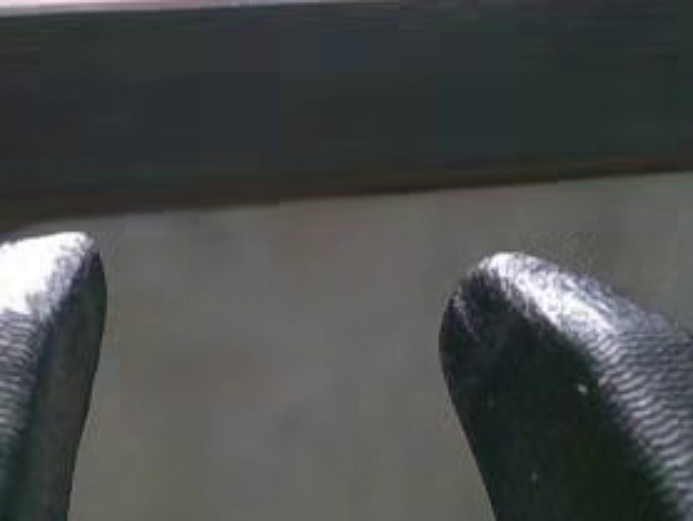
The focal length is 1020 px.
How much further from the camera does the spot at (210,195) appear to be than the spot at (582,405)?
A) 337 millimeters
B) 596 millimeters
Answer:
A
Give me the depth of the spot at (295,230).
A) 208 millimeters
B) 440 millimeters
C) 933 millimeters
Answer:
B
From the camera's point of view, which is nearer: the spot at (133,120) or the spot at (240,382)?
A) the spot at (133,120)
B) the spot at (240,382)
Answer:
A
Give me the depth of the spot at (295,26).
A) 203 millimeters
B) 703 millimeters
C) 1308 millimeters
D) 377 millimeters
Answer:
D
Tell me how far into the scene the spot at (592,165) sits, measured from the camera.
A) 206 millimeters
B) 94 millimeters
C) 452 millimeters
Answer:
C
